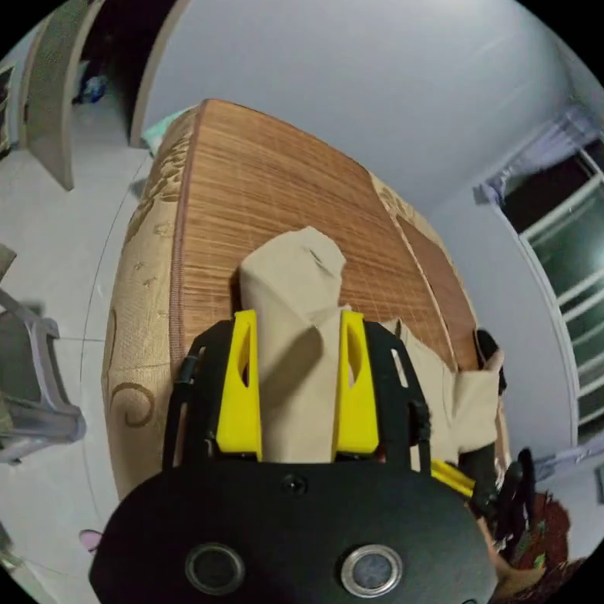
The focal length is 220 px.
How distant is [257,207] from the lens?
41.2 centimetres

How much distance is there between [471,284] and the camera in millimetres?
1775

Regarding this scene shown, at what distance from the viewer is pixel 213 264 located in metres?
0.293

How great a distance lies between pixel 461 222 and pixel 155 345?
2.682 m

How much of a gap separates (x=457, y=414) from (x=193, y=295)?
27.93 inches

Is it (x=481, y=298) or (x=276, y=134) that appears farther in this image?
(x=481, y=298)

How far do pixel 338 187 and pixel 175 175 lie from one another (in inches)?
21.79

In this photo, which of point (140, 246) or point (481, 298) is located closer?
point (140, 246)

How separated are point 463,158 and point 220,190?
2397 millimetres

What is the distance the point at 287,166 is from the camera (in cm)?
58.4

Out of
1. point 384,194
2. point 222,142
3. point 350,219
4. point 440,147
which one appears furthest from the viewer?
point 440,147

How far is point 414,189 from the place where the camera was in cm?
187.9

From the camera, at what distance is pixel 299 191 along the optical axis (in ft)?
1.780

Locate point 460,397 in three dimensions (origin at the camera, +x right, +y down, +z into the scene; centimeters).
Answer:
(47.4, 27.6, 50.3)

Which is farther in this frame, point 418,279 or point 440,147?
point 440,147

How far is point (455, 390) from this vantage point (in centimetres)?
52.2

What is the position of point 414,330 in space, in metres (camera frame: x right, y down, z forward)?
(0.313, 0.077, 0.555)

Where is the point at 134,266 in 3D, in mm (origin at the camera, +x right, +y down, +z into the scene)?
(-241, -56, 255)

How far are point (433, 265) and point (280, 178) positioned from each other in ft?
2.850

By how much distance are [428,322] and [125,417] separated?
773mm

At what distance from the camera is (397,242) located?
31.36 inches

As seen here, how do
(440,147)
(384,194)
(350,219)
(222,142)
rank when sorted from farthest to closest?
(440,147) > (384,194) > (350,219) > (222,142)

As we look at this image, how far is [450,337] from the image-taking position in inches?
28.49
